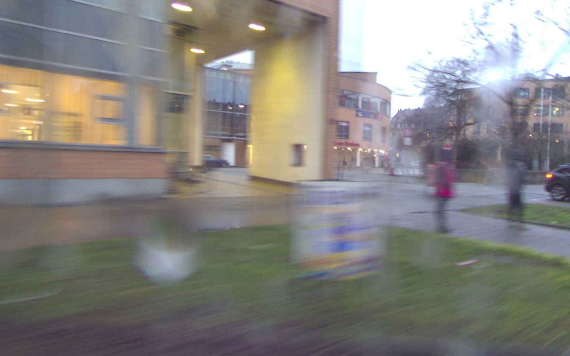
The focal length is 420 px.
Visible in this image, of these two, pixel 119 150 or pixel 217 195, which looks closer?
pixel 119 150

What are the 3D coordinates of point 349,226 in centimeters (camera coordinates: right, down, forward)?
(130, 95, 853)

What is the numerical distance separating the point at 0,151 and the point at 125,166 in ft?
9.10

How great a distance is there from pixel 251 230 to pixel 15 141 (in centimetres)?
653

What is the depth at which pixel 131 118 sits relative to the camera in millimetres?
11857

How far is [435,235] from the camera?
7.78 m

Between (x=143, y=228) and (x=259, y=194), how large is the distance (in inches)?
265

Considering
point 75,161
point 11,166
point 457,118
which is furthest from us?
point 457,118

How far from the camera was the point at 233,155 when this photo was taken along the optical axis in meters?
54.1

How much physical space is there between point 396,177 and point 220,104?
2881 cm

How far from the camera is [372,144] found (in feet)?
207

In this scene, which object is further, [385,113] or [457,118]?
[385,113]

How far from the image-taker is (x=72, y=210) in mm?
9512

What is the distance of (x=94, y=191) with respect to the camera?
11284 mm

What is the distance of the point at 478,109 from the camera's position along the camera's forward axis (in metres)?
29.3

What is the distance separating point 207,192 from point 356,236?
761 centimetres

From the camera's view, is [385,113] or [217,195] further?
[385,113]

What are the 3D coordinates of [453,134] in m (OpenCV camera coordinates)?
(13.59, -3.37, 33.49)

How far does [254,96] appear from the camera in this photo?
20.2 metres

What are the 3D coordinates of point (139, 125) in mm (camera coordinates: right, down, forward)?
(-4031, -1406, 12007)

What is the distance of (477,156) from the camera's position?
123 ft

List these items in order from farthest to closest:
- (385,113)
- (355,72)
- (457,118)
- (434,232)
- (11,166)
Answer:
1. (385,113)
2. (457,118)
3. (11,166)
4. (434,232)
5. (355,72)

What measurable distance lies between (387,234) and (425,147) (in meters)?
27.4
